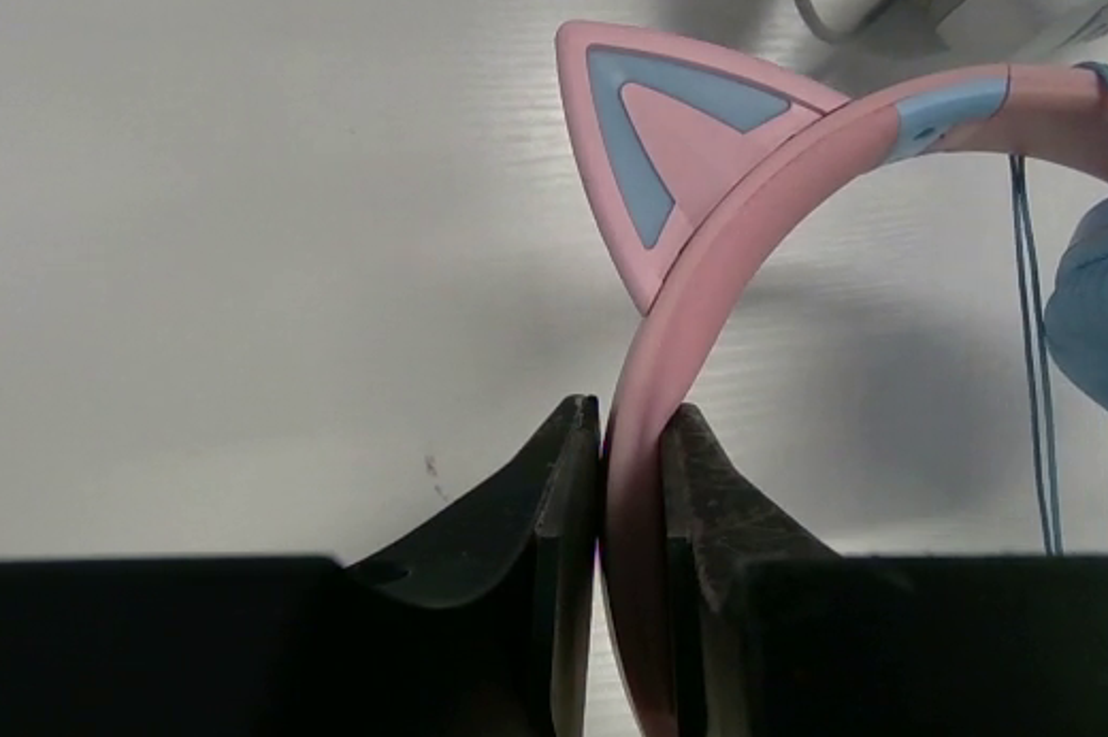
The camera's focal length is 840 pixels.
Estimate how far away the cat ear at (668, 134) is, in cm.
14.8
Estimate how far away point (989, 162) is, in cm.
27.0
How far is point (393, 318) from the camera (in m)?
0.236
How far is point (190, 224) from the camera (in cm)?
22.6
